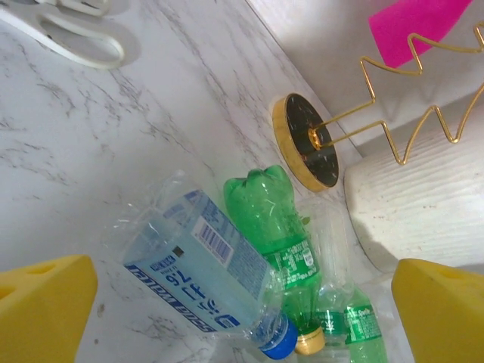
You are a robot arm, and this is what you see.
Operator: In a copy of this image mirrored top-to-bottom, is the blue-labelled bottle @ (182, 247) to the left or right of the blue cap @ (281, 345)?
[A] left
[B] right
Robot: A
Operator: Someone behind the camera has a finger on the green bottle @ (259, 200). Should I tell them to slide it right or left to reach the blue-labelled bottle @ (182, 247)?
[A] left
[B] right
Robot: A
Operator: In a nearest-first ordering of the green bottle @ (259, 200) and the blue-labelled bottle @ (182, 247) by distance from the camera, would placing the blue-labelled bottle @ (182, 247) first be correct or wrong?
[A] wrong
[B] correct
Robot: B
